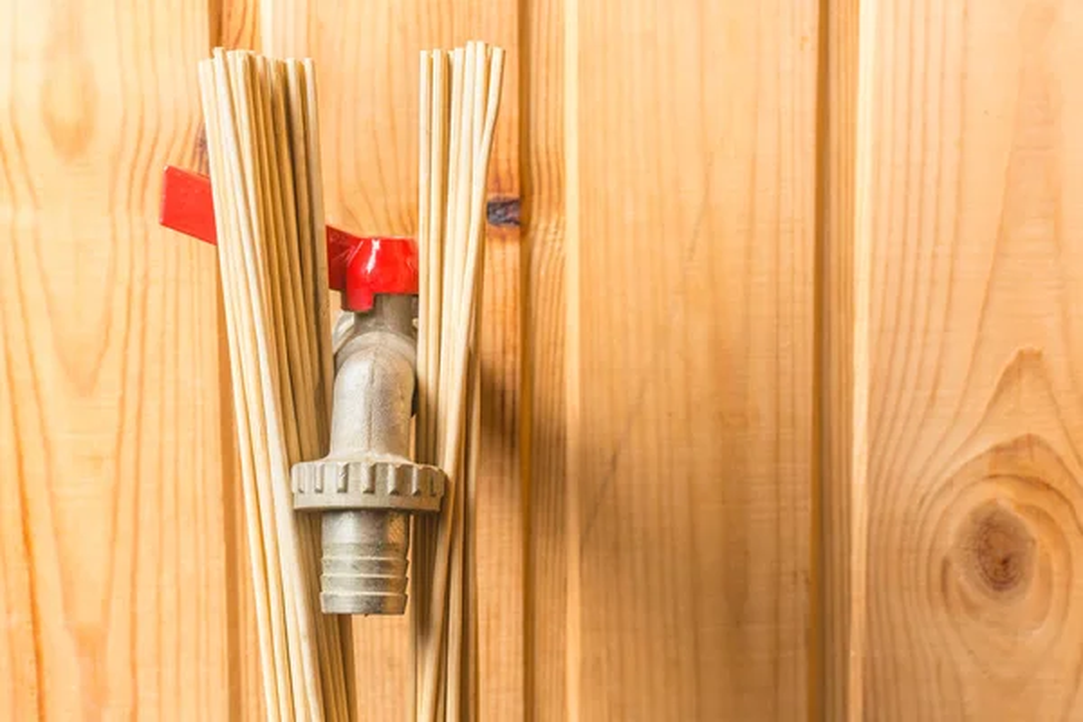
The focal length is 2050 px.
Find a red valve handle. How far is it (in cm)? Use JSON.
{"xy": [342, 246], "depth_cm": 47.9}
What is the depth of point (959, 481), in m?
0.527
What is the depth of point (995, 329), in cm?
52.7
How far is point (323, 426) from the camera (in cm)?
46.1
